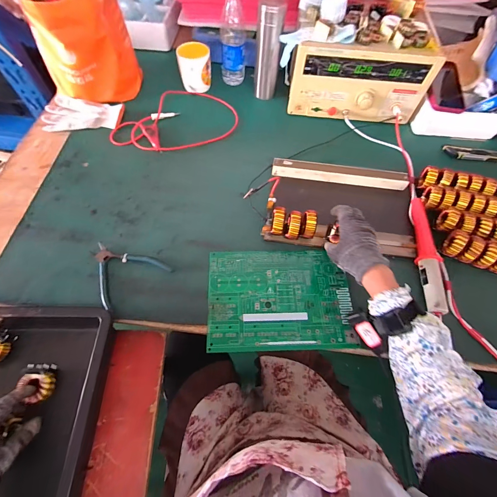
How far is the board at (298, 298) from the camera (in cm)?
48.6
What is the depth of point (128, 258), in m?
0.490
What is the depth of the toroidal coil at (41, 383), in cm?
41.4
